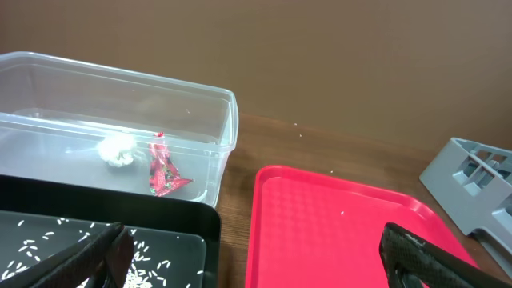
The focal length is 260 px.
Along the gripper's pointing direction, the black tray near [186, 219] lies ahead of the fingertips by 0.147 metres.
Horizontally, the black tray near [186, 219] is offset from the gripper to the left.
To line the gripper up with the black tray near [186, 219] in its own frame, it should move 0.076 metres to the left and 0.125 metres down.
